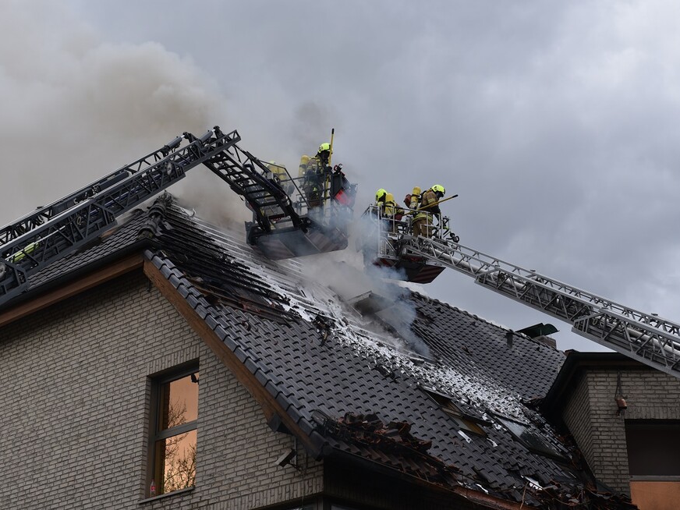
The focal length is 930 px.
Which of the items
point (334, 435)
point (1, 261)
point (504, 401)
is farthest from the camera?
point (504, 401)

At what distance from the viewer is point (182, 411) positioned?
12.0 m

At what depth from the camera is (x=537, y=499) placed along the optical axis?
39.5 ft

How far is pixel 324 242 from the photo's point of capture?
16970 millimetres

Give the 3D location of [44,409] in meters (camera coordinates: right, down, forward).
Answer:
(-4.16, 2.18, 13.10)

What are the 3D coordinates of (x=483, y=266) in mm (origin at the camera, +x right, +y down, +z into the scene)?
(2536, 200, 16443)

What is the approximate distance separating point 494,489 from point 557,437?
461 centimetres

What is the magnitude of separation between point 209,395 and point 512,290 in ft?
20.6

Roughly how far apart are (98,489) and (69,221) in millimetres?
3775

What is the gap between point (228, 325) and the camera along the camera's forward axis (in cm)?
1134

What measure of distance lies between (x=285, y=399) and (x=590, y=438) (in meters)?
6.86

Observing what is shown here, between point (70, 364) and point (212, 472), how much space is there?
10.8 ft

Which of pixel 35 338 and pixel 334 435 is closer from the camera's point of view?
pixel 334 435

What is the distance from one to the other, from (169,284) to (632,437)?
26.3 feet

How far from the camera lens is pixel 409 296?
19.7 meters

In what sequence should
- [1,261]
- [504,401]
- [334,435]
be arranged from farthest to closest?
[504,401]
[1,261]
[334,435]

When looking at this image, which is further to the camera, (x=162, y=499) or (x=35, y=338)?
(x=35, y=338)

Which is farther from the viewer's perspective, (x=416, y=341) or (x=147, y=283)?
(x=416, y=341)

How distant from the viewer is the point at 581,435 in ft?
51.0

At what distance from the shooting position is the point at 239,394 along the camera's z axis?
441 inches

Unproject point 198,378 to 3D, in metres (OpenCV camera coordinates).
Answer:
(-1.81, 1.58, 11.86)

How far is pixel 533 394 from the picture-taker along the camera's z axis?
1739cm

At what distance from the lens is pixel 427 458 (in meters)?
10.8
